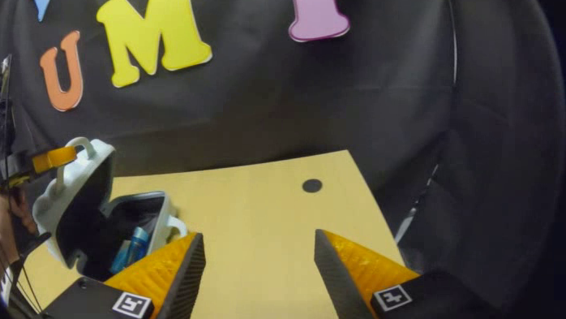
Q: If I'm looking through this camera, how far away is pixel (157, 155) (millimeters)?
A: approx. 799 millimeters
Q: Can you tell how much farther the camera is from pixel (409, 53) than from pixel (319, 302) (millimeters)?
A: approx. 256 millimeters
Q: From where the camera sits, does pixel (250, 116) lie nearer than pixel (437, 153)?
A: yes
Q: Which has more distance from the camera: pixel (207, 154) or pixel (135, 299)?
A: pixel (207, 154)
Q: Compute the norm of the vector from pixel (409, 53) to pixel (437, 153). I need it in millimeters.
A: approx. 440 millimeters
